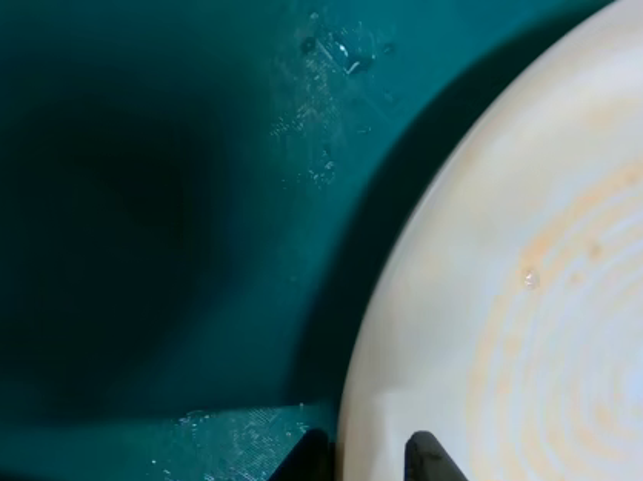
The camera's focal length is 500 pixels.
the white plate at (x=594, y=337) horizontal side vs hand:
Right.
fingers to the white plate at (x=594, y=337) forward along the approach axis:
32 millimeters.
